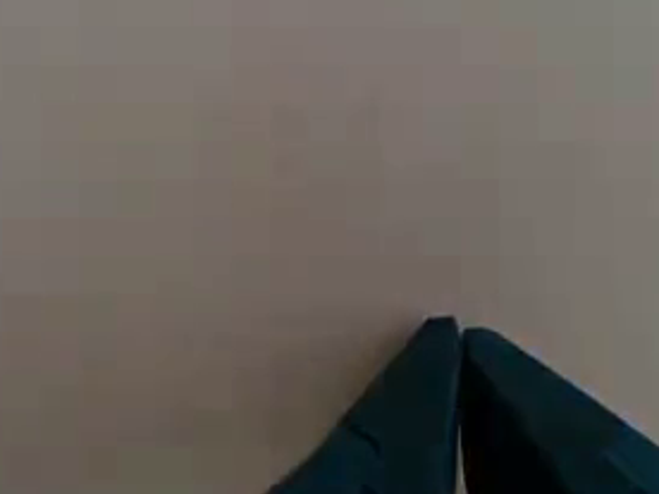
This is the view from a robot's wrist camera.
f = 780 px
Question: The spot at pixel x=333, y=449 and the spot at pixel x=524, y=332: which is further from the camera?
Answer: the spot at pixel x=524, y=332

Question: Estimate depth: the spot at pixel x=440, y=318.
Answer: 10.6 centimetres

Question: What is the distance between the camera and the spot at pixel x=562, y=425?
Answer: 7.2 centimetres

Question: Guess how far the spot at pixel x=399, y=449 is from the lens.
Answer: 6.8 centimetres

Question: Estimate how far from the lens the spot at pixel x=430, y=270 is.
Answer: 10.6 centimetres

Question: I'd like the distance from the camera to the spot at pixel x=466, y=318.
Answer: 10.7 centimetres

